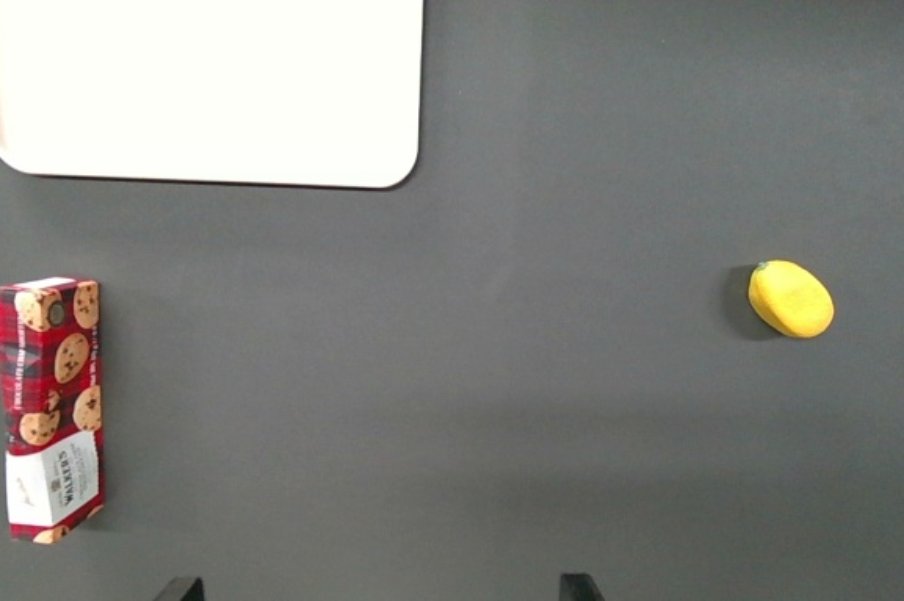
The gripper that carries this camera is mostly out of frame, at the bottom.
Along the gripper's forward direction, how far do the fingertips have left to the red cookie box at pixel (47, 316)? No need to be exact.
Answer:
Around 32 centimetres forward.
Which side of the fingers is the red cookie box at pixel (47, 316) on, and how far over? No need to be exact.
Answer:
28 centimetres left, roughly.
